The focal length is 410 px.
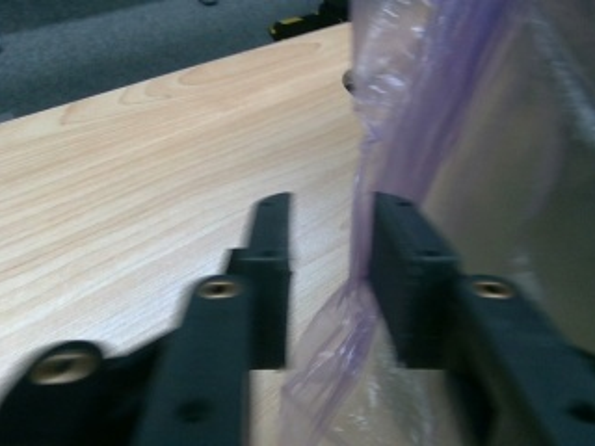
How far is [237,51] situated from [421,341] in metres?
1.51

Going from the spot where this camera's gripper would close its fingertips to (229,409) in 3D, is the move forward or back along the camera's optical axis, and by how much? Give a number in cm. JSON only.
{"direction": "back", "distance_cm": 6.5}

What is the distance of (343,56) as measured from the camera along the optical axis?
0.37m

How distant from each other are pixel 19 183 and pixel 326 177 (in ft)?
0.61

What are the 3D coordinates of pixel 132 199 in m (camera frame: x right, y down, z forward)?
(-0.098, -0.014, 0.241)

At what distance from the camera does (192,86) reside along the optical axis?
307 mm

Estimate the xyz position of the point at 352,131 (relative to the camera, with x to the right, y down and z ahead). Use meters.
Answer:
(0.043, -0.071, 0.312)

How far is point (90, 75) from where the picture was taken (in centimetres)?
123.6

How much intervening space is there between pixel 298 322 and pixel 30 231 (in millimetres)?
153

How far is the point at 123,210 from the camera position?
23.5cm

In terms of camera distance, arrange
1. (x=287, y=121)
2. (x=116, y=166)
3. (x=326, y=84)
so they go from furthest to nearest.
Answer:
(x=326, y=84)
(x=287, y=121)
(x=116, y=166)

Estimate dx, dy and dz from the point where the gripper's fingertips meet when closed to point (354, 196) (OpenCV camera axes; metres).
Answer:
(0.027, -0.026, 0.157)

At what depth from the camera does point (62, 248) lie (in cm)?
21.7

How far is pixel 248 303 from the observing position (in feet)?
0.23

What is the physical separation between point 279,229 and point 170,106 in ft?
0.76

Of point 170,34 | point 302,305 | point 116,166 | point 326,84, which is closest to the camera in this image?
point 302,305

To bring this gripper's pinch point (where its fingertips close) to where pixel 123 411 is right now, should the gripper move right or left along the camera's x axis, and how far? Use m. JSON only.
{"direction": "left", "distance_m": 0.037}

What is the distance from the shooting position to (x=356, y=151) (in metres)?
0.30

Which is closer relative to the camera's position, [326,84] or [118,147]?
[118,147]

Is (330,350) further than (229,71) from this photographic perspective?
No

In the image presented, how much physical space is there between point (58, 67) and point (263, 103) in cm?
122.2

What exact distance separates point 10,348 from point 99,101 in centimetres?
17.3

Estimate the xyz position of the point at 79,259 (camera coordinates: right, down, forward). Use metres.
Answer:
(-0.116, 0.019, 0.215)

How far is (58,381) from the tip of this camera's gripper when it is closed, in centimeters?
7.3

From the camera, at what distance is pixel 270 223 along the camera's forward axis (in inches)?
3.86

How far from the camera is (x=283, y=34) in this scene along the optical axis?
1512 mm

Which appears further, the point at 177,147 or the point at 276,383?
the point at 177,147
